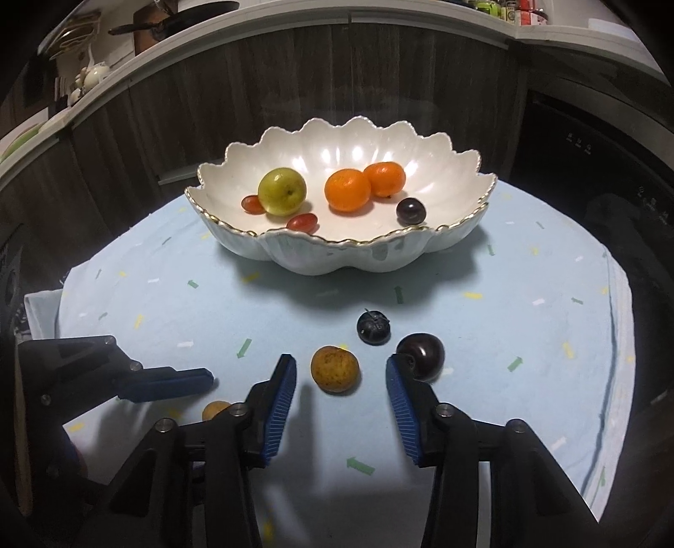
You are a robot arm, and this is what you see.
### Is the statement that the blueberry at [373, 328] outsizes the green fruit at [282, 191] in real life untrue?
yes

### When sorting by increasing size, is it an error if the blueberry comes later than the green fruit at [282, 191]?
yes

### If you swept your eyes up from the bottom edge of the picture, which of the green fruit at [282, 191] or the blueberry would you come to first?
the blueberry

